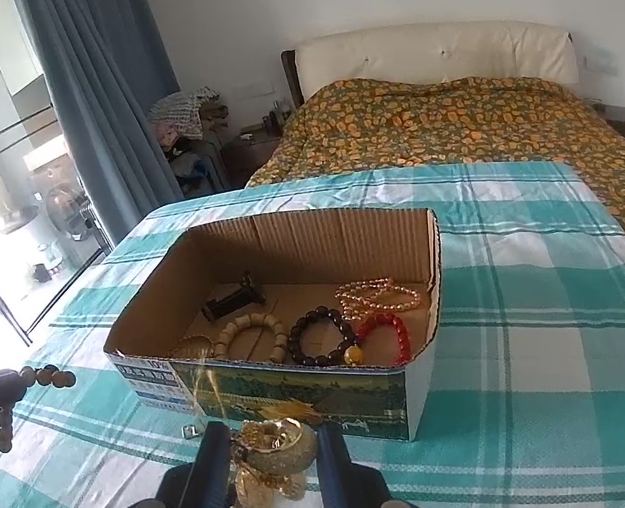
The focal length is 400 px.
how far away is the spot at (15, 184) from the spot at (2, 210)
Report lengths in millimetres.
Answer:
232
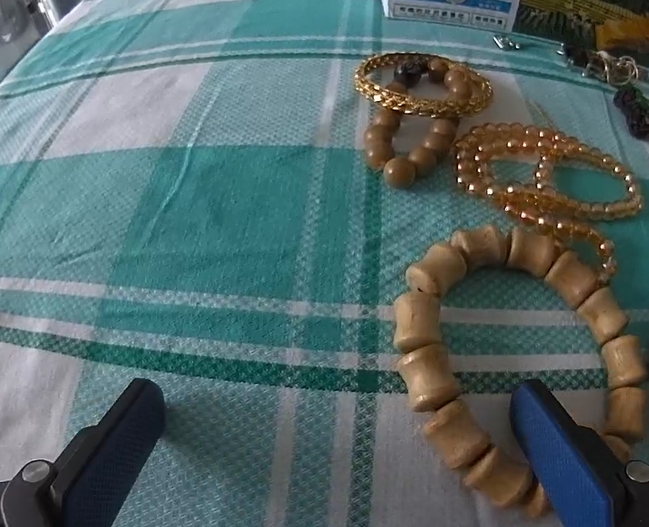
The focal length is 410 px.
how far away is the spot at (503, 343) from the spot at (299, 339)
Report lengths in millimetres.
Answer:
63
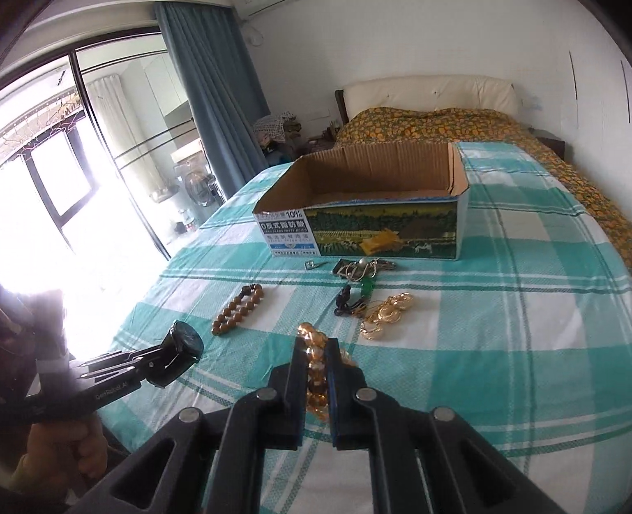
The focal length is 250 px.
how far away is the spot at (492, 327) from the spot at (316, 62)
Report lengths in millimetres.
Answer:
2718
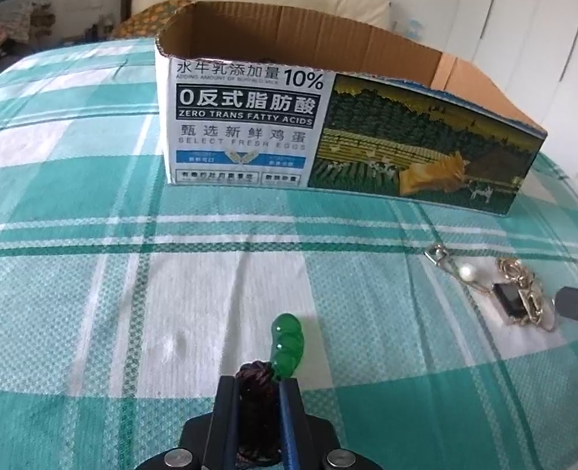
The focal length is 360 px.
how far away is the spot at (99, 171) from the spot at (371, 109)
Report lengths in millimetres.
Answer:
174
